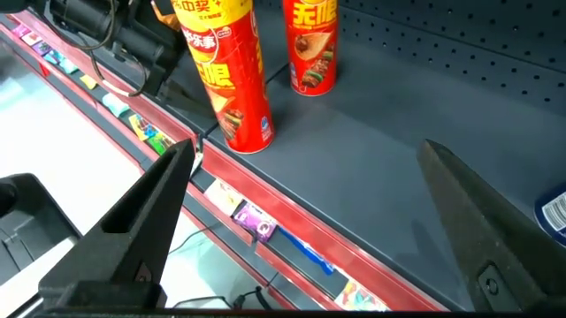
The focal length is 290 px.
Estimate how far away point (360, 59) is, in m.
0.453
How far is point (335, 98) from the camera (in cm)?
40.9
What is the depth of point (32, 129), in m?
1.711
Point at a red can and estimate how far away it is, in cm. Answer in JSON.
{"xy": [311, 14], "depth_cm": 31.6}
